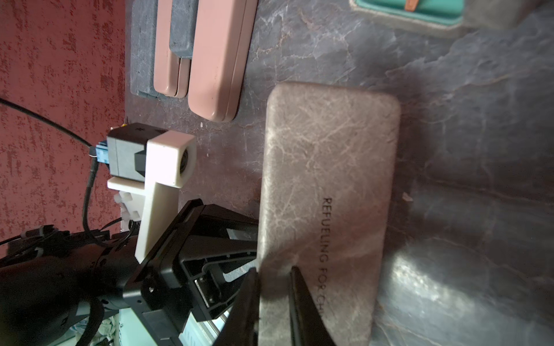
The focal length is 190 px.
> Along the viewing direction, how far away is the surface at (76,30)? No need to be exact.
0.52 meters
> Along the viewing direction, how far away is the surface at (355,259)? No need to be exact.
0.09 meters
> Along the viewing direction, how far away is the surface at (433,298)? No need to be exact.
0.11 meters
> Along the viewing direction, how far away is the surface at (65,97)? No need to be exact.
0.53 meters
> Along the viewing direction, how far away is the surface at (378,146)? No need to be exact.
0.09 meters
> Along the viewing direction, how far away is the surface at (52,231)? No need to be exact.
0.19 meters
